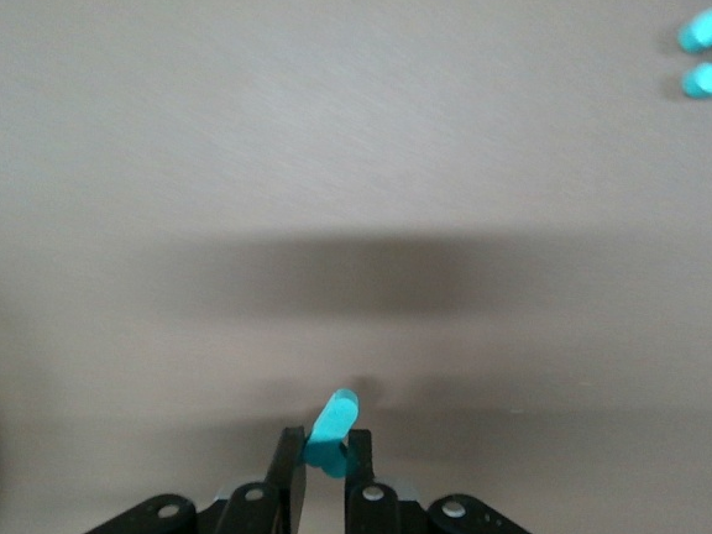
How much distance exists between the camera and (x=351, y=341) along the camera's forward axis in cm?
17.6

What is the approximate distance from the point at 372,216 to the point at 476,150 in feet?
0.138

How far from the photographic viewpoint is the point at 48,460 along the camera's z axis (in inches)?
7.35

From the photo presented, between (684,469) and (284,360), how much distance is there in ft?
0.511

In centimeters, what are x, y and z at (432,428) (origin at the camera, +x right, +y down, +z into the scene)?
(2.9, 6.1, 17.9)

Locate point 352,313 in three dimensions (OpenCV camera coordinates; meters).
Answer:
(-0.001, 0.017, 0.174)

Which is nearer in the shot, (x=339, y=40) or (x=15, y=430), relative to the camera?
(x=339, y=40)

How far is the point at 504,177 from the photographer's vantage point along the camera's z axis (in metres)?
0.165

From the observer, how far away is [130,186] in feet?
0.559

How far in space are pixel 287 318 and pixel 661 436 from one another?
14.6cm

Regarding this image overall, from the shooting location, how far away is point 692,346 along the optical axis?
171 millimetres

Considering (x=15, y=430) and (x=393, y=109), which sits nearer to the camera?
(x=393, y=109)

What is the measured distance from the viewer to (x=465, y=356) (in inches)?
6.88

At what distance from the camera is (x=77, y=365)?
0.181m

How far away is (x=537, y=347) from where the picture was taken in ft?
0.568

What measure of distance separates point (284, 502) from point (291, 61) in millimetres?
137

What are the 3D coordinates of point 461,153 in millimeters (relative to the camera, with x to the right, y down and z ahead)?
(36, -39, 164)

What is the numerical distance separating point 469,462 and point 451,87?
13.7cm

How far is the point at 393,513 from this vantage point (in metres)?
0.109

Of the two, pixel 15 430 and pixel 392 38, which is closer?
pixel 392 38

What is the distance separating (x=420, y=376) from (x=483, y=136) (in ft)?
0.288
